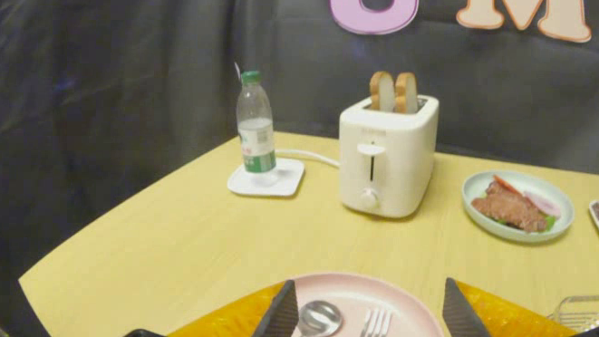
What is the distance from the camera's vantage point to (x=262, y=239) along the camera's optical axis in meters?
0.424

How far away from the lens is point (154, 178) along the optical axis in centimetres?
89.3

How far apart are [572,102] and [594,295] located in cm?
54.5

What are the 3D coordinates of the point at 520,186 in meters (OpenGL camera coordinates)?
(0.413, -0.040, -0.448)

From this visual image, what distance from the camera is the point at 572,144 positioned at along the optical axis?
1.646ft

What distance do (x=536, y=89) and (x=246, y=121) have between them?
25.63 inches

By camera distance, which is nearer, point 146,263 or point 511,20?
point 146,263

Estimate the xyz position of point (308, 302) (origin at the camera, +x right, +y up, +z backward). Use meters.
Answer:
(0.002, -0.166, -0.295)

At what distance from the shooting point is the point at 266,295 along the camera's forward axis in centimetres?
13.0

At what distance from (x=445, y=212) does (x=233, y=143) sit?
1.950 feet

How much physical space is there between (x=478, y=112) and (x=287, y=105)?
0.560 m

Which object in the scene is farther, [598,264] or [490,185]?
[490,185]

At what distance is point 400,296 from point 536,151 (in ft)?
1.999

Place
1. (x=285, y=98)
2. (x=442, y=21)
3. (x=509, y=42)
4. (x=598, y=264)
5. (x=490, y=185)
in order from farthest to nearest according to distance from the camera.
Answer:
(x=285, y=98) > (x=442, y=21) > (x=509, y=42) > (x=490, y=185) > (x=598, y=264)

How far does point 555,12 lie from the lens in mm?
395

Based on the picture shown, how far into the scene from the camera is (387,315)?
0.868ft

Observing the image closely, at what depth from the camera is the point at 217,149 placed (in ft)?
2.578

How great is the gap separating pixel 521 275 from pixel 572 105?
1.750 ft

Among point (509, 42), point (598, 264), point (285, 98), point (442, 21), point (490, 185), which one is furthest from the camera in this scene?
point (285, 98)

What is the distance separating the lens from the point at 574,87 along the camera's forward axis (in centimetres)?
44.5

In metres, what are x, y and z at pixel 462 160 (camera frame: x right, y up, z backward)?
(0.366, 0.021, -0.600)

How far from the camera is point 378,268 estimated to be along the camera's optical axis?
1.134 feet

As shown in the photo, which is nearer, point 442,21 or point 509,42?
point 509,42
